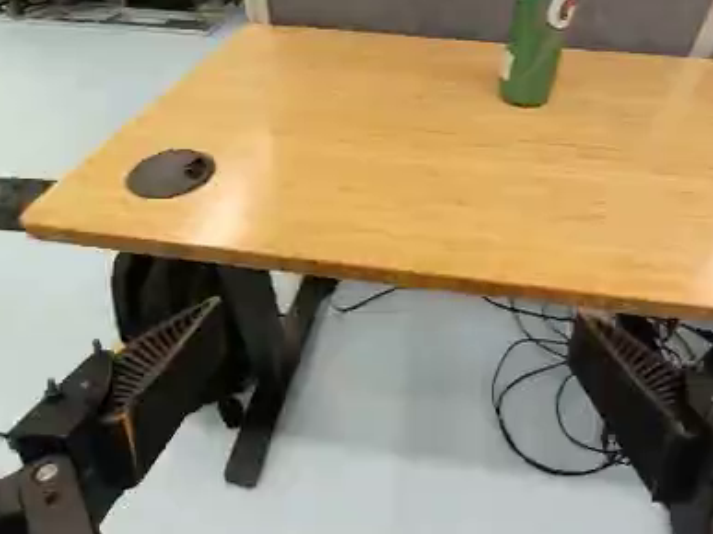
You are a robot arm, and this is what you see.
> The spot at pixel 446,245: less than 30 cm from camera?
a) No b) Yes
a
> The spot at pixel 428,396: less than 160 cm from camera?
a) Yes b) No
a
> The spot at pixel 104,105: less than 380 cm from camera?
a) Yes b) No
a
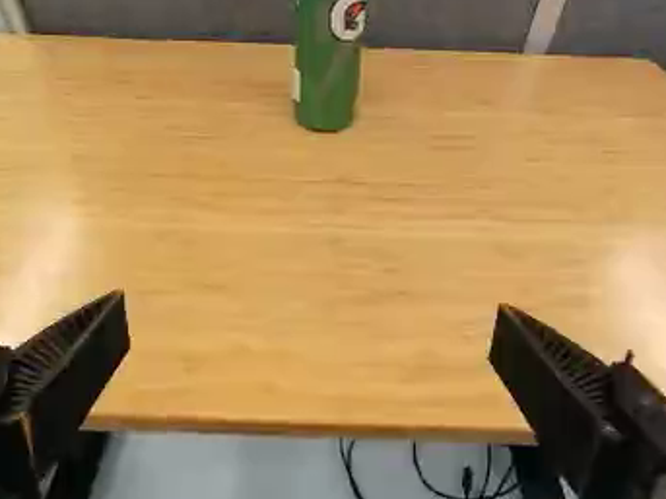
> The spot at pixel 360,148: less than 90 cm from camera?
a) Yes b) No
a
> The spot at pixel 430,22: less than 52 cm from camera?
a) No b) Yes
a
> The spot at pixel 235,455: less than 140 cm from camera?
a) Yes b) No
a
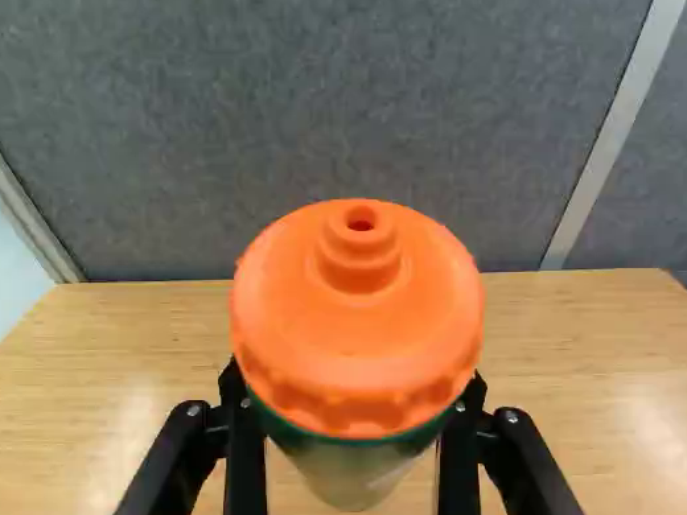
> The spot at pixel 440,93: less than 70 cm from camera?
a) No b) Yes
b
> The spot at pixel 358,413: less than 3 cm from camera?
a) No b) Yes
a
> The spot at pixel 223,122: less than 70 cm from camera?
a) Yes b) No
a
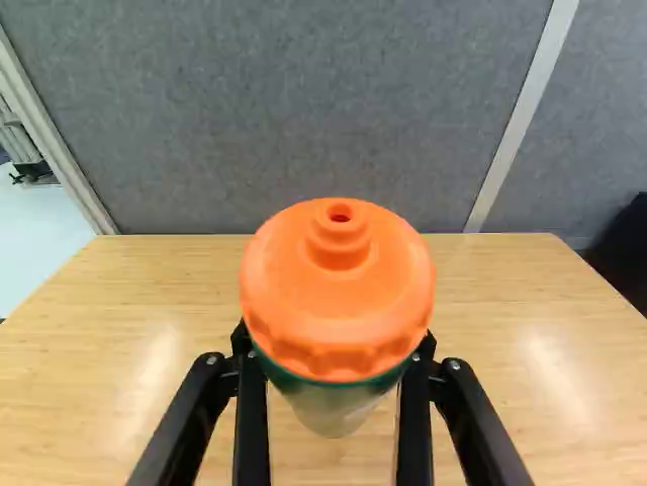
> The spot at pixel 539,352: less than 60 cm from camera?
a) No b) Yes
b
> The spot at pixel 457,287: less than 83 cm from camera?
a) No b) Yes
b
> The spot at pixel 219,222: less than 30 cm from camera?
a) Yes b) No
b
